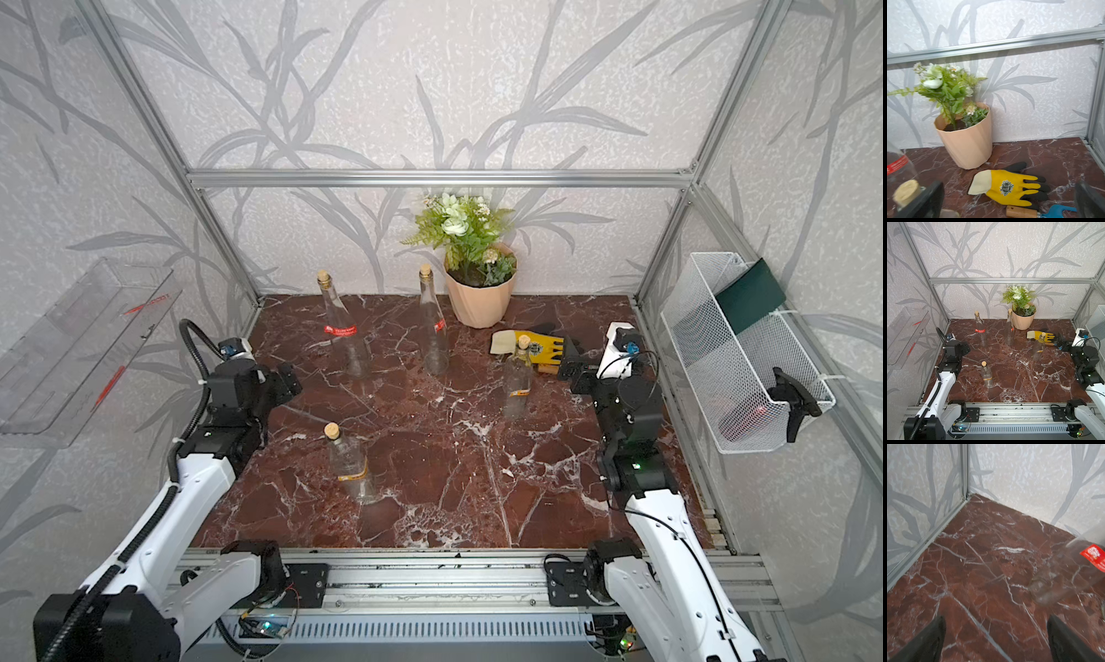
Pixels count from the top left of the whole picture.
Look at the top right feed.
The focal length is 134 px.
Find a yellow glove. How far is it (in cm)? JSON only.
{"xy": [1007, 185], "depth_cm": 41.4}
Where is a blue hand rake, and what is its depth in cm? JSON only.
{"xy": [1048, 217], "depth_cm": 33.8}
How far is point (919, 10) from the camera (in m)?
0.441
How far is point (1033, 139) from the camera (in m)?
0.637
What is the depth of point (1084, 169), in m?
0.451
